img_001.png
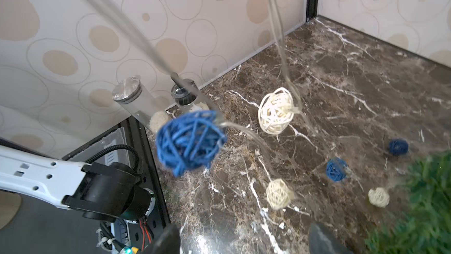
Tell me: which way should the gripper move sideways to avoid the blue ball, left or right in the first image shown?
left
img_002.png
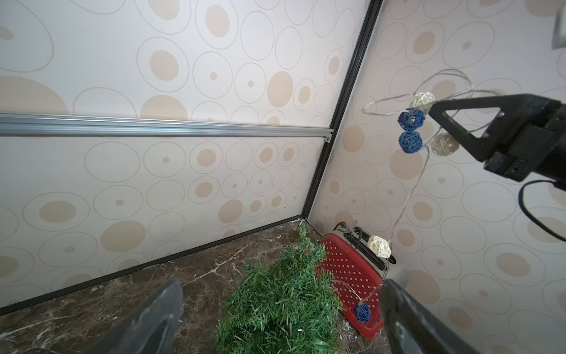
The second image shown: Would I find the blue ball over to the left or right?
right
